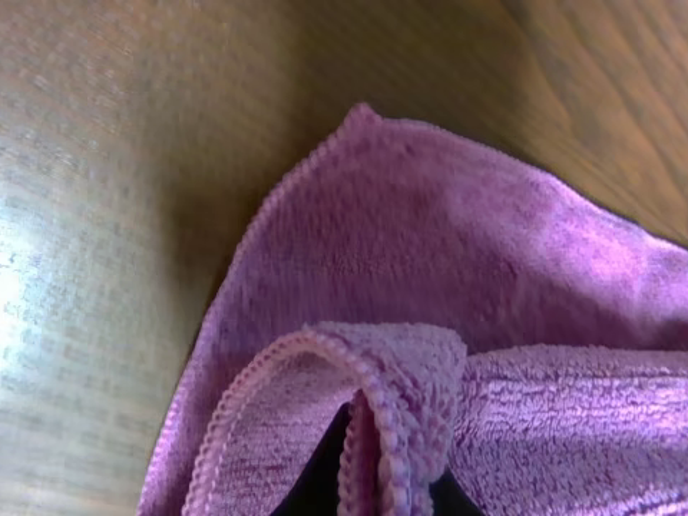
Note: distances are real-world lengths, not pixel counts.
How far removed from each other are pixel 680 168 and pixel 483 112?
99 millimetres

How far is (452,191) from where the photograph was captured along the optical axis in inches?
5.58

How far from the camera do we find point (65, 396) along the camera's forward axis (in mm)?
118

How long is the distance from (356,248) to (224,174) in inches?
1.64

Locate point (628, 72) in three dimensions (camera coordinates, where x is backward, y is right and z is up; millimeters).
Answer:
(-157, 99, 65)

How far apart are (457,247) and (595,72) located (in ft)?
0.25

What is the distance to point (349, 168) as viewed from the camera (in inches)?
5.09

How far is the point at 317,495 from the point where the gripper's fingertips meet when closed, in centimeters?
3.5

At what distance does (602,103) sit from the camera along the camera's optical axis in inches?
6.14

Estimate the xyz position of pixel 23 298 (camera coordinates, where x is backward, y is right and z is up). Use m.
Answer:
(-0.109, -0.073, -0.009)

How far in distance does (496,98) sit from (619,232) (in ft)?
0.25

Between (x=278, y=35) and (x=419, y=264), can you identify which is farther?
(x=419, y=264)

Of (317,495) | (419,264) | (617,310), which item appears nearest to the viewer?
(317,495)

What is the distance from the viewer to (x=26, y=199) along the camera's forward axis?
105 millimetres

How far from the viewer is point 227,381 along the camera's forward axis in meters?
0.13

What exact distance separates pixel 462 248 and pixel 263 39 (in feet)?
0.27

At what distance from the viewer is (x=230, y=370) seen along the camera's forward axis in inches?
5.01

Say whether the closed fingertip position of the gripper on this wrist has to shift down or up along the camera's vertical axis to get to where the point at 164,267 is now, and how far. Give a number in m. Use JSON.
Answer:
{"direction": "up", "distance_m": 0.032}

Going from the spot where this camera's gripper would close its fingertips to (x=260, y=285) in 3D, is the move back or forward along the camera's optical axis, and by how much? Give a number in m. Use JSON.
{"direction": "forward", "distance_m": 0.032}

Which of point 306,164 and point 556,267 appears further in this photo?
point 556,267

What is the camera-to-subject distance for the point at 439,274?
0.480 feet

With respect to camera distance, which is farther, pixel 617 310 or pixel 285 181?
pixel 617 310

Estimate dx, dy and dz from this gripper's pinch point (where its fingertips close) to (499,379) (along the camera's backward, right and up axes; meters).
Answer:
(-0.041, 0.043, -0.002)

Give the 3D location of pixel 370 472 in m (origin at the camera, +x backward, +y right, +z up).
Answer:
(-0.066, 0.004, -0.031)

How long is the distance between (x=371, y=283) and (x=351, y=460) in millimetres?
74

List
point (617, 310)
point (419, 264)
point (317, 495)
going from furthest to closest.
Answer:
point (617, 310) > point (419, 264) > point (317, 495)

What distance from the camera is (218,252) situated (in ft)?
0.40
